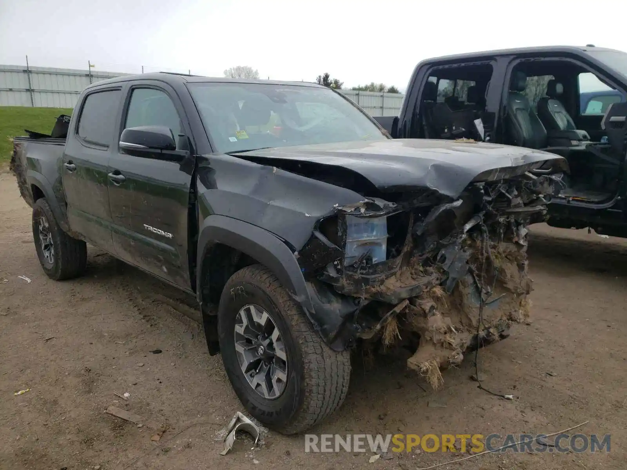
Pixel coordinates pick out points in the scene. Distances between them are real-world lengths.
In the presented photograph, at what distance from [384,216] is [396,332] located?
2.00ft

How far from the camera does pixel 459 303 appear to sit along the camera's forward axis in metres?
2.78

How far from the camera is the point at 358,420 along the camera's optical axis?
2.83m

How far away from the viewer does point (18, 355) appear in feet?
12.2

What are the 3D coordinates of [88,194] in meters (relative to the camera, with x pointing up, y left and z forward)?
(0.35, 1.95, 4.32)

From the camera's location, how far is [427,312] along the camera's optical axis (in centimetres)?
245

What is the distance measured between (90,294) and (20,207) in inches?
235

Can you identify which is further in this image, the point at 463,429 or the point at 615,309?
the point at 615,309

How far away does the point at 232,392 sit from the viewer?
3166mm

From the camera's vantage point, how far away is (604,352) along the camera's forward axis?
140 inches

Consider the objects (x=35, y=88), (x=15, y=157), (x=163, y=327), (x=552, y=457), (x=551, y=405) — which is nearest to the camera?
(x=552, y=457)

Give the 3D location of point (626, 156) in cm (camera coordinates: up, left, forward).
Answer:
(70, -279, 446)

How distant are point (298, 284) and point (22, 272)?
467 cm

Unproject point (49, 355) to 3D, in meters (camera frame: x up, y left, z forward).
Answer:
(-0.89, 1.96, 3.71)

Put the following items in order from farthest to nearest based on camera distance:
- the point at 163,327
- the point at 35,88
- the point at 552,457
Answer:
the point at 35,88 > the point at 163,327 > the point at 552,457

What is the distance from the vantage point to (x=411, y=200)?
2.44 metres

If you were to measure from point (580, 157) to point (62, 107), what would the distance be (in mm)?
27137

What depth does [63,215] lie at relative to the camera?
193 inches

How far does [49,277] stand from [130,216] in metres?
2.37

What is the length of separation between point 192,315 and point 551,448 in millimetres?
2955

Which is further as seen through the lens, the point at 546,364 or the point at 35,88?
the point at 35,88

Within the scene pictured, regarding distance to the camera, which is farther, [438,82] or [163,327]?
[438,82]

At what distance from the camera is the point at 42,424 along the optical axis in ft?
9.39
